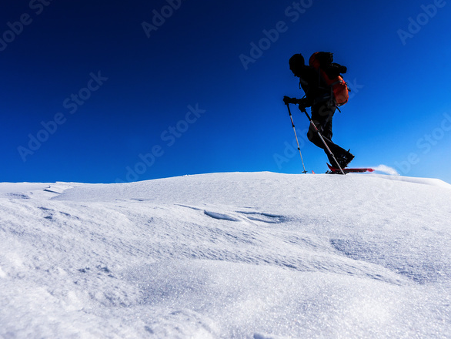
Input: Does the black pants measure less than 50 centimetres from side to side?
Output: yes
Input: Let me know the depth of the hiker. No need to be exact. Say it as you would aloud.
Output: four hundred eighty-two centimetres
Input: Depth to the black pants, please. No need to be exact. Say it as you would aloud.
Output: four hundred ninety centimetres
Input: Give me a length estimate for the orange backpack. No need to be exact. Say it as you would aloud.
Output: seventy-eight centimetres
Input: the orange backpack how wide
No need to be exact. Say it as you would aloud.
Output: thirty-three centimetres
